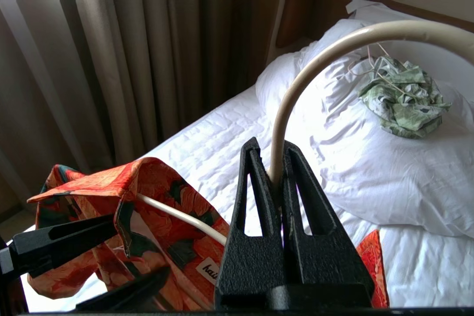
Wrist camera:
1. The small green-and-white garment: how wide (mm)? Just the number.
239
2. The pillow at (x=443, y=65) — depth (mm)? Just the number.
1184
